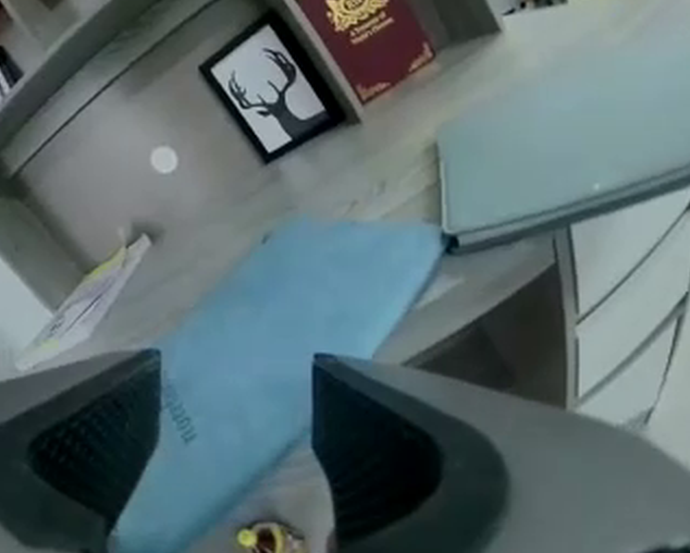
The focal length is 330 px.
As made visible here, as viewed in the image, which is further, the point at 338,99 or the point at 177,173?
the point at 177,173

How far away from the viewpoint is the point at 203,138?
0.482m

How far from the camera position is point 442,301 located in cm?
16.1

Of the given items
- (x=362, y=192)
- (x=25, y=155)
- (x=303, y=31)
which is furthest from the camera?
(x=25, y=155)

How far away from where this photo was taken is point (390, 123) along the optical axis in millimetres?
366

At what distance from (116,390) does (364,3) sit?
554mm

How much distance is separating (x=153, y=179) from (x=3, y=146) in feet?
1.020

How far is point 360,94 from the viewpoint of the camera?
18.62 inches

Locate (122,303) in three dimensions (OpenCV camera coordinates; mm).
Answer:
(-276, 47, 361)

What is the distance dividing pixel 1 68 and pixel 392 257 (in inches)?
27.15

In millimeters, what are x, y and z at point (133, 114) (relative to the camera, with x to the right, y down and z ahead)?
(-343, -266, 423)

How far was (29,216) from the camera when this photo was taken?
0.440 m

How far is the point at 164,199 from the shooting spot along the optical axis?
20.43 inches

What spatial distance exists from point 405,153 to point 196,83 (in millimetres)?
378

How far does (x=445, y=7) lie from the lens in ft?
1.445

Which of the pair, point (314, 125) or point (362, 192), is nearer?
point (362, 192)

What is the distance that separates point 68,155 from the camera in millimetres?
420
